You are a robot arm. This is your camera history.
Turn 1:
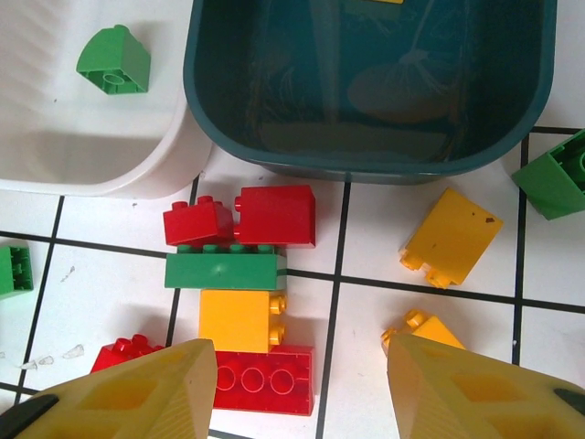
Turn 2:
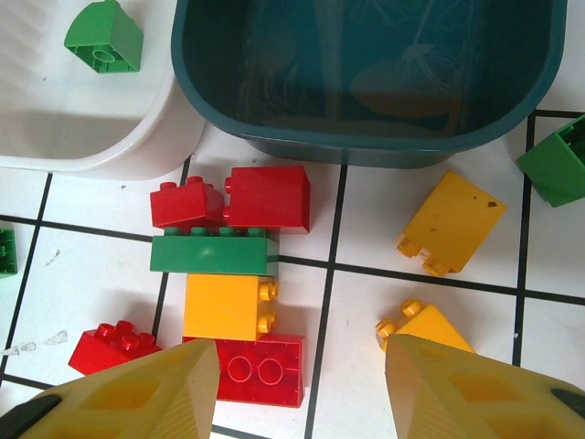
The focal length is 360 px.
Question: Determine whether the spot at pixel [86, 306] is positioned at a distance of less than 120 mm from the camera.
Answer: No

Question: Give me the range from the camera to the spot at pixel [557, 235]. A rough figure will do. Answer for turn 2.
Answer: 188 mm

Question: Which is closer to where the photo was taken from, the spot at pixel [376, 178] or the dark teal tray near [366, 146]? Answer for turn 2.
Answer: The dark teal tray near [366, 146]

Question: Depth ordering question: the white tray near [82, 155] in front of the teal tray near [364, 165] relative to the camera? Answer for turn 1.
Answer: No

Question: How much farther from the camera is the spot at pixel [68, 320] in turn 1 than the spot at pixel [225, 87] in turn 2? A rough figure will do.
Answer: 38 mm

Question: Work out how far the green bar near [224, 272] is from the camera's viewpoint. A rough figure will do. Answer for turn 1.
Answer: 195 mm

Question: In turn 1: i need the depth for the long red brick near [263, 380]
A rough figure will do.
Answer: 191 mm

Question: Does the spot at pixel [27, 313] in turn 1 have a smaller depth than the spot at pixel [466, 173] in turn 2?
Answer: No

